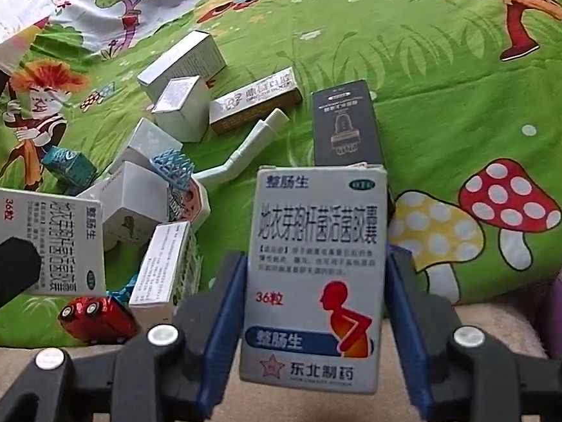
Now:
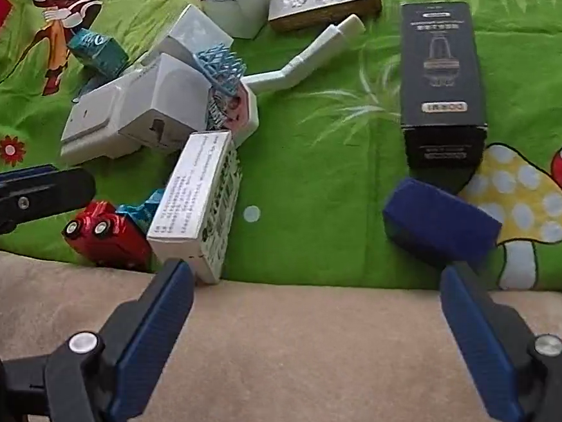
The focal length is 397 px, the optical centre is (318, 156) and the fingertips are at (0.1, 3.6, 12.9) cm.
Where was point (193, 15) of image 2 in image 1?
[146, 127]
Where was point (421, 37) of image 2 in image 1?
[328, 117]
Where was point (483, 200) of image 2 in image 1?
[401, 239]
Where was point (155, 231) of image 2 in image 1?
[135, 300]
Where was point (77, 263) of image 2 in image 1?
[74, 347]
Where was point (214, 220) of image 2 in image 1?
[182, 290]
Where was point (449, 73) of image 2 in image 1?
[351, 142]
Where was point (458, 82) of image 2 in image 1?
[359, 147]
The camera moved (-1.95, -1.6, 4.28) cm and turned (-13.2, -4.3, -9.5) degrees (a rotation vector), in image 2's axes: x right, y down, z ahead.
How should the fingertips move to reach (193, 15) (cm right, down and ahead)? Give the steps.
In image 1: (146, 127)
Lens distortion: too large to triangulate
Depth ≈ 23.6 cm
Right of the camera ≈ -8.1 cm
Down from the camera ≈ -9.1 cm
Offset = (right, down, depth) - fingertips = (-8.1, -9.1, 23.6) - (0.1, 3.6, 12.9) = (-8.2, -12.7, 10.7) cm
Between the fingers? no
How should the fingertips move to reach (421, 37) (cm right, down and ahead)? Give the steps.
In image 1: (328, 117)
Lens distortion: too large to triangulate
Depth ≈ 18.9 cm
Right of the camera ≈ 5.2 cm
Down from the camera ≈ -6.0 cm
Offset = (right, down, depth) - fingertips = (5.2, -6.0, 18.9) - (0.1, 3.6, 12.9) = (5.1, -9.6, 6.0) cm
Between the fingers? no
